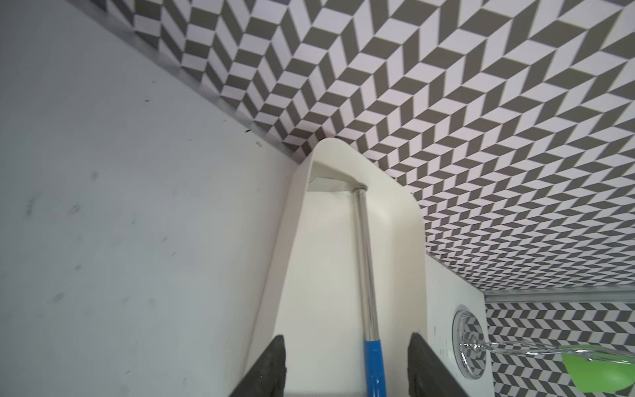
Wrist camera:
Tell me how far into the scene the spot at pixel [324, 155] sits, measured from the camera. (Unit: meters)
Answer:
0.346 m or so.
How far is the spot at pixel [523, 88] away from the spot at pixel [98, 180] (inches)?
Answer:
17.6 in
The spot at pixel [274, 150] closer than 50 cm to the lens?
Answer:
Yep
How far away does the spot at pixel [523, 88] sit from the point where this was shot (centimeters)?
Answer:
Estimated at 24.0 cm.
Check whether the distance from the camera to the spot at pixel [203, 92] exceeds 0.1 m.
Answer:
Yep
